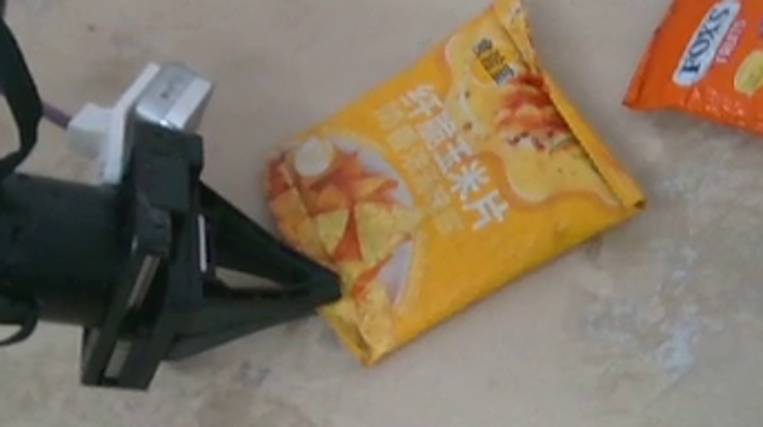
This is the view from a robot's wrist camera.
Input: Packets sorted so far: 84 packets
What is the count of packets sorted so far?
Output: 84 packets
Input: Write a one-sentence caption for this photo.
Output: A black gripper reaches for a yellow snack packet on a pale surface, with an orange Fox's packet nearby.
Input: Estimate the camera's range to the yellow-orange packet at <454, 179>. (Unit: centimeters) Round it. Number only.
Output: 37
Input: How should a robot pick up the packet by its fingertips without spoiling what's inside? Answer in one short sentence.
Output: Pinch it gently by a sealed edge so the contents don't get crushed.
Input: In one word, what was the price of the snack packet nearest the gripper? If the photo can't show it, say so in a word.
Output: Unknown
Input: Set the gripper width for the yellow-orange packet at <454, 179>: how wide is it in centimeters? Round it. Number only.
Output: 12
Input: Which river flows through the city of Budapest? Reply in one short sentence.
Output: The Danube flows through Budapest.
